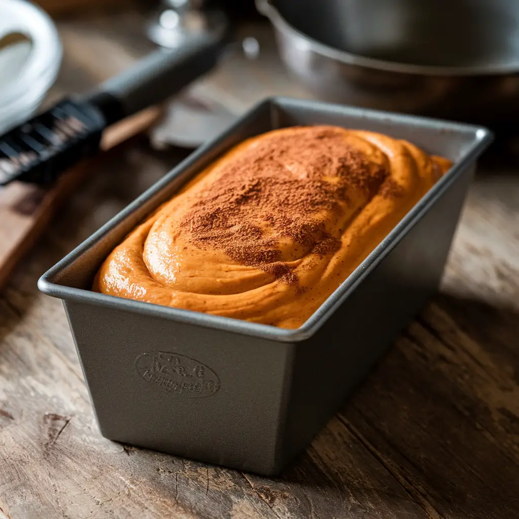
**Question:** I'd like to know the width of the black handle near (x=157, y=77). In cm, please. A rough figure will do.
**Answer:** I'd say 3cm.

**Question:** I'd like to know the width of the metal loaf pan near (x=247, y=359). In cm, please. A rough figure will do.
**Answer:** I'd say 13cm.

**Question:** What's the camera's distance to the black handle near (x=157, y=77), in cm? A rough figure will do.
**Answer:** Roughly 73cm from the viewpoint.

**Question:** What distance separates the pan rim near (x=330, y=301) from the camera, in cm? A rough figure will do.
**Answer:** That's 48cm.

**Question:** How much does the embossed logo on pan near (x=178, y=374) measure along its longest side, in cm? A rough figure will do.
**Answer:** Maybe 4cm.

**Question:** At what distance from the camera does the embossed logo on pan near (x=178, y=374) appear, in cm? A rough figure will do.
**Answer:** Somewhere near 50cm.

